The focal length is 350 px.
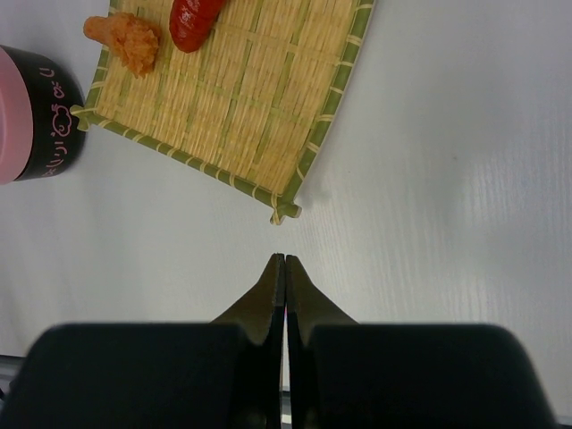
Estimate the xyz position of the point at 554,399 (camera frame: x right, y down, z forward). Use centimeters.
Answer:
(16.6, 11.3, 21.7)

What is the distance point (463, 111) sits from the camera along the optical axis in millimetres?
205

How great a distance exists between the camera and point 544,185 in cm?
19.7

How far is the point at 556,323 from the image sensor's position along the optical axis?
208 millimetres

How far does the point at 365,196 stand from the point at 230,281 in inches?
5.46

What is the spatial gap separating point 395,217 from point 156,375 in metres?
0.219

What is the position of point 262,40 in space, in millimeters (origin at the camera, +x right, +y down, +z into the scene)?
(-19, -124, 242)

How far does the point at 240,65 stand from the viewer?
9.93 inches

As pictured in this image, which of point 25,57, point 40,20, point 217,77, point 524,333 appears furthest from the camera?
point 40,20

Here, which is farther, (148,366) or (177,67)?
(177,67)

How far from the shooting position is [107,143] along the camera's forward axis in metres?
0.326

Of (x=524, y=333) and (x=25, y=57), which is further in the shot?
(x=25, y=57)

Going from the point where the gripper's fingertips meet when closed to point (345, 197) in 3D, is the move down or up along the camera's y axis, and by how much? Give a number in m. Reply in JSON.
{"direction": "up", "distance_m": 0.034}

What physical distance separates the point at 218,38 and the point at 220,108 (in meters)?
0.050

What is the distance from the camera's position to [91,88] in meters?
0.294

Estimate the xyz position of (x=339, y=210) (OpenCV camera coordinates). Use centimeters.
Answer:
(3.5, -0.6, 24.8)

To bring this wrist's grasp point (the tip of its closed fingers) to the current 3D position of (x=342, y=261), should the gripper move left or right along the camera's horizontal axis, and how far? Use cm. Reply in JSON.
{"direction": "right", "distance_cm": 4.0}

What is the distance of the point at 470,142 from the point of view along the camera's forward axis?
0.679 feet

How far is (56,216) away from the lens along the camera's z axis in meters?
0.380

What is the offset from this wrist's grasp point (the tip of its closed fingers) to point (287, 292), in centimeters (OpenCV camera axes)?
(0.1, 0.2, -4.8)

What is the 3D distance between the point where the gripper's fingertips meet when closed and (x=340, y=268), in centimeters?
11.6

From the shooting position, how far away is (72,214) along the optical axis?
0.368 metres

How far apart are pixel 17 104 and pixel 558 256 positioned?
39.1cm

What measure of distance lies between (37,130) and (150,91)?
0.102 metres

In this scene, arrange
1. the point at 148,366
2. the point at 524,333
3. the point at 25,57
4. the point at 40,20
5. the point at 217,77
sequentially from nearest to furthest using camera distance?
the point at 148,366 → the point at 524,333 → the point at 217,77 → the point at 25,57 → the point at 40,20

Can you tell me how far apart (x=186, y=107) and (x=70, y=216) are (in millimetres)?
198

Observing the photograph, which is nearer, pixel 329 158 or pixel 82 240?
pixel 329 158
